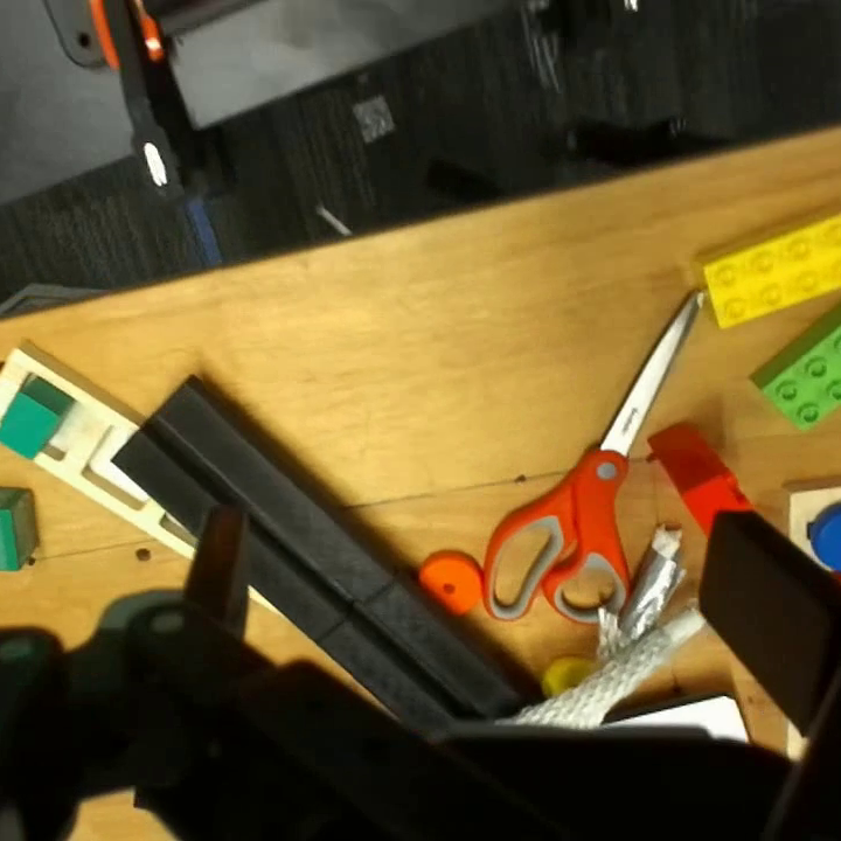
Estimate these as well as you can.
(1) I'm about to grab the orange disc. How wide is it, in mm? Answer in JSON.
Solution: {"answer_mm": 36}
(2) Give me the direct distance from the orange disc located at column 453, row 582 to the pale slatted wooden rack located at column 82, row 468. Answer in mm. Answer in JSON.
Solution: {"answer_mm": 224}
